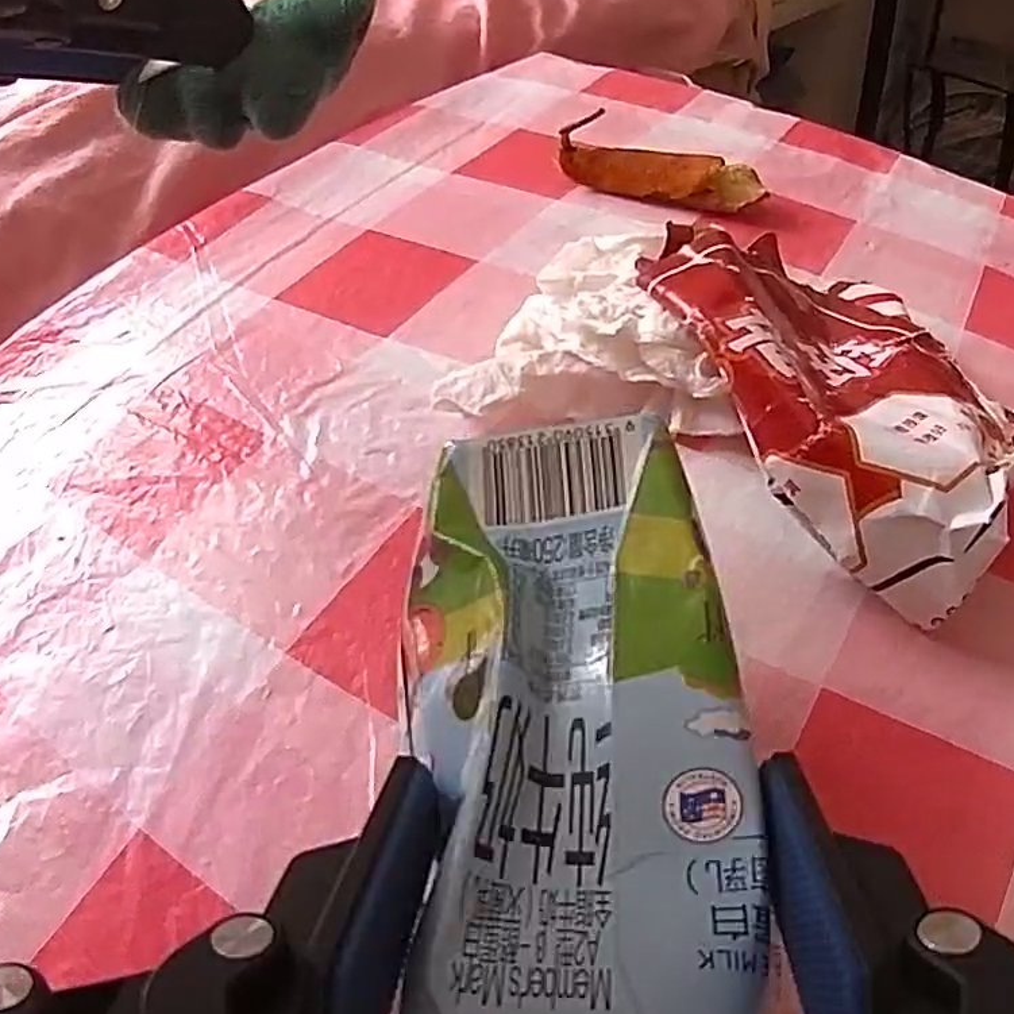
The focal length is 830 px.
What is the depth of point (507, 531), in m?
0.135
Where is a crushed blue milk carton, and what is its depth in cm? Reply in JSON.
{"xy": [583, 791], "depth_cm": 10.3}
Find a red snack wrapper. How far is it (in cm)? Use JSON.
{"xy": [854, 400], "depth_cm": 20.0}
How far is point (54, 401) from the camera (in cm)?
24.0
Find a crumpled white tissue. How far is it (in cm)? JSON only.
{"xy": [583, 332], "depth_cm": 22.8}
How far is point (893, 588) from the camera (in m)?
0.185
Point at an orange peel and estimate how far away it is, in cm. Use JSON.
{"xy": [658, 170], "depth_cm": 30.5}
